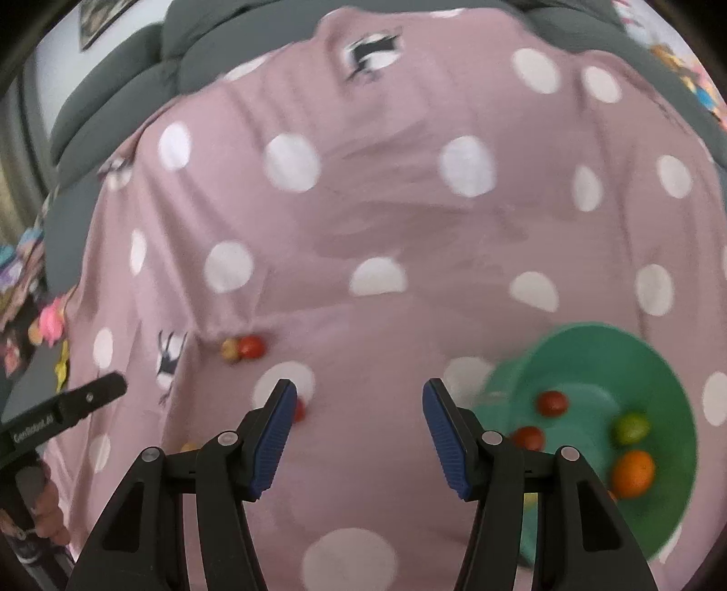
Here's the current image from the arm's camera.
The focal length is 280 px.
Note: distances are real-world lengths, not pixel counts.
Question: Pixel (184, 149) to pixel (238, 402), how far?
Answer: 32.8 cm

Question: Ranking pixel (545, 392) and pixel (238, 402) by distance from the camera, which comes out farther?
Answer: pixel (238, 402)

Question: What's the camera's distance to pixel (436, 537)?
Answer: 14.2 cm

